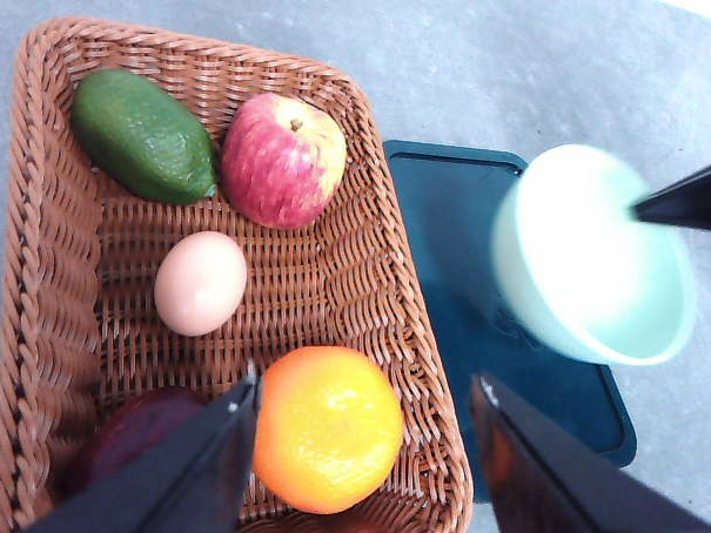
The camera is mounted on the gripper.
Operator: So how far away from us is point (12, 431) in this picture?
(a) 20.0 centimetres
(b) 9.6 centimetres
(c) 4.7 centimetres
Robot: (a)
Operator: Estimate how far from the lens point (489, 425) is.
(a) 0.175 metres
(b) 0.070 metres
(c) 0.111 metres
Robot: (c)
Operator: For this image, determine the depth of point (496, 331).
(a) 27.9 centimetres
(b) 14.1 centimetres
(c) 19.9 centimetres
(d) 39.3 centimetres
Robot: (d)
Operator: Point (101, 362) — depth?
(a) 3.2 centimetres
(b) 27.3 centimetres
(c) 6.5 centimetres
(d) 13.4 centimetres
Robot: (b)
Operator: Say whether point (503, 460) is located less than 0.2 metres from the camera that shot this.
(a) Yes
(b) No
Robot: (a)
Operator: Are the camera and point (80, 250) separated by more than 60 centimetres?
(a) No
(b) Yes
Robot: (a)
